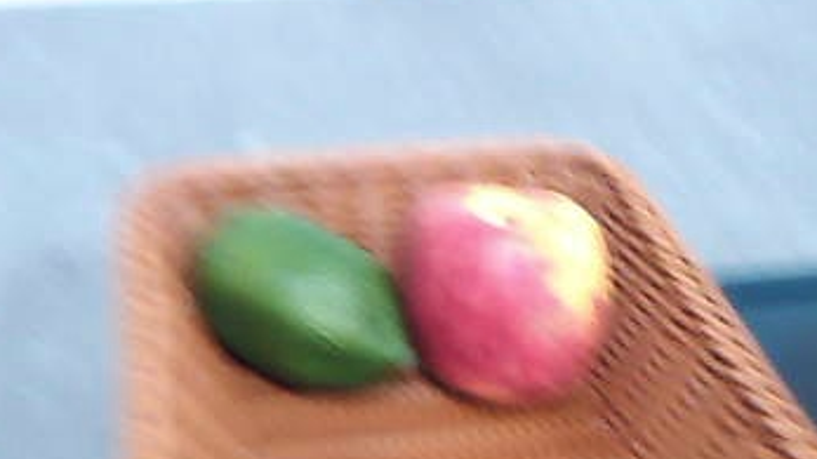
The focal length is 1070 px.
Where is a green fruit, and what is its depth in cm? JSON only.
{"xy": [297, 300], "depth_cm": 36.2}
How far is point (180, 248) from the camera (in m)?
0.388
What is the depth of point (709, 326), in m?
0.353
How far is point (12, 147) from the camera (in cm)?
53.3
